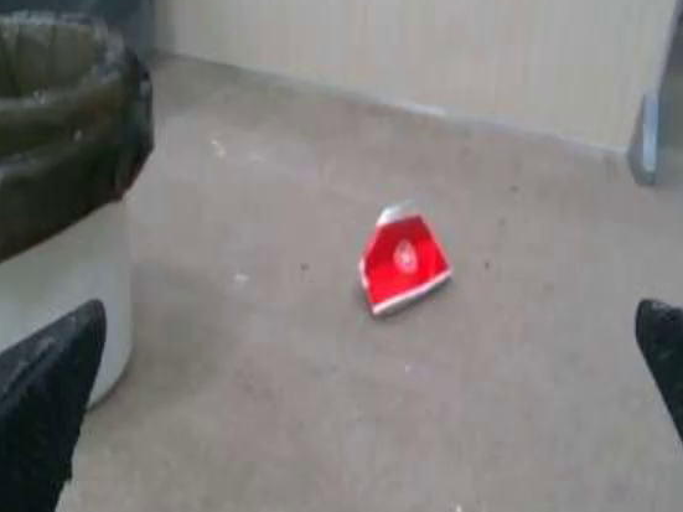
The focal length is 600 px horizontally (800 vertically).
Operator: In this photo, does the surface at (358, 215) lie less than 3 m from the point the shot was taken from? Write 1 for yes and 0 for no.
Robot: 1
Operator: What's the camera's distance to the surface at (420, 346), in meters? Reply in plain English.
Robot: Depth: 0.753 m.
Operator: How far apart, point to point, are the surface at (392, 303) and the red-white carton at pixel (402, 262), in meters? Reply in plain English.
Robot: The distance is about 0.063 m.
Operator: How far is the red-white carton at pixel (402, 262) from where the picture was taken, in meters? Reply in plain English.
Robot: Roughly 0.852 m.
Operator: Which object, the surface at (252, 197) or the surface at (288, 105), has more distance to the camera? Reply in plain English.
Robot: The surface at (288, 105) is further away.
